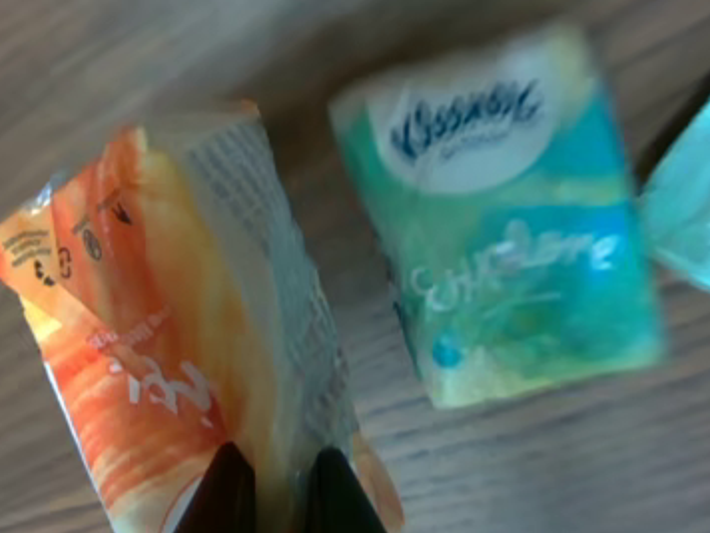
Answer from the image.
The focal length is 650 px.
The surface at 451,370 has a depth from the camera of 150 mm.
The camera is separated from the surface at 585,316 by 142 mm.
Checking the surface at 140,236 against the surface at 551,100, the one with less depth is the surface at 140,236.
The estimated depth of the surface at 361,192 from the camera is 146 mm.
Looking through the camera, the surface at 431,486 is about 197 mm away.
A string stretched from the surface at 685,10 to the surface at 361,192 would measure 81 mm.
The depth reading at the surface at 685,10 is 146 mm.
